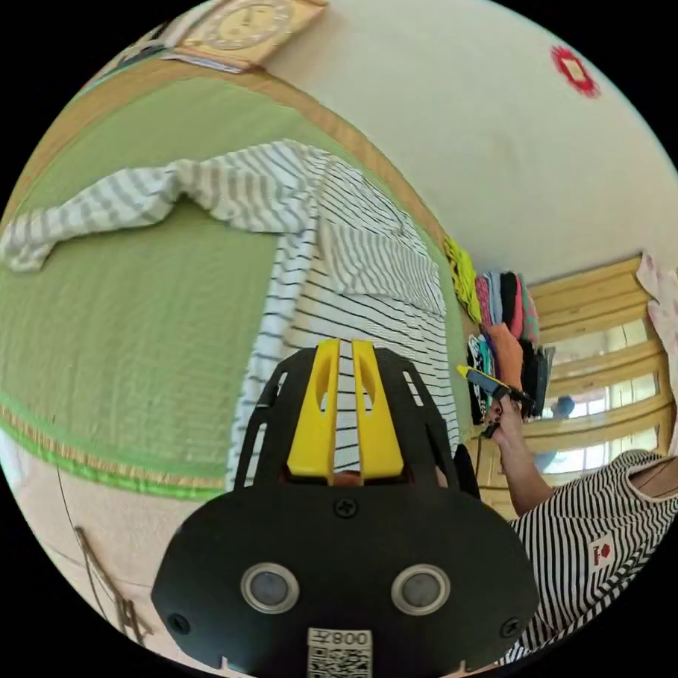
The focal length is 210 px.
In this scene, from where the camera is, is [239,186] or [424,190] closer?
[239,186]

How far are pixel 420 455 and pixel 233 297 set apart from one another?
0.238 meters

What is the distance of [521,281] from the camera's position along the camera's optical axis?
1059mm

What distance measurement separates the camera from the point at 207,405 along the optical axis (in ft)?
0.571

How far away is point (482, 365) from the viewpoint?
818 mm

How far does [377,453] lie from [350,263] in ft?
1.148

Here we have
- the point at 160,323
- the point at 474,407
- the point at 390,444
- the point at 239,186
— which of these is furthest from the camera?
the point at 474,407

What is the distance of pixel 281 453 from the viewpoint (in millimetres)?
64

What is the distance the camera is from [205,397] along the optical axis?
0.175 meters

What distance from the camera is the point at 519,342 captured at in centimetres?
104.1

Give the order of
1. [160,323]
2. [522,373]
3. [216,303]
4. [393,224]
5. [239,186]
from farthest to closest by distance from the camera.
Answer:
[522,373] → [393,224] → [239,186] → [216,303] → [160,323]

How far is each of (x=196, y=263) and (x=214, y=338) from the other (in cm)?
9.2

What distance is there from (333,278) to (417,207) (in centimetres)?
78.7

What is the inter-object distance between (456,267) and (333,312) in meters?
0.912

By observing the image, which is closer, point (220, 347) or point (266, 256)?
point (220, 347)

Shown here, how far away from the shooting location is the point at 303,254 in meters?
0.301

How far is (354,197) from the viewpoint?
447 millimetres

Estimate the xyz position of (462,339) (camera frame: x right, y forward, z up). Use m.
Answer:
(0.537, 0.818, 0.005)

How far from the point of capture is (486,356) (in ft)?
2.688

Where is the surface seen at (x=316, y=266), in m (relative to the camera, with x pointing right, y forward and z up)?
(-0.036, 0.321, 0.115)

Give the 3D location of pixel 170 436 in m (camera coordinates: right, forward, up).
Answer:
(-0.155, 0.140, -0.086)

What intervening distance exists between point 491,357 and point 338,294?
849 millimetres
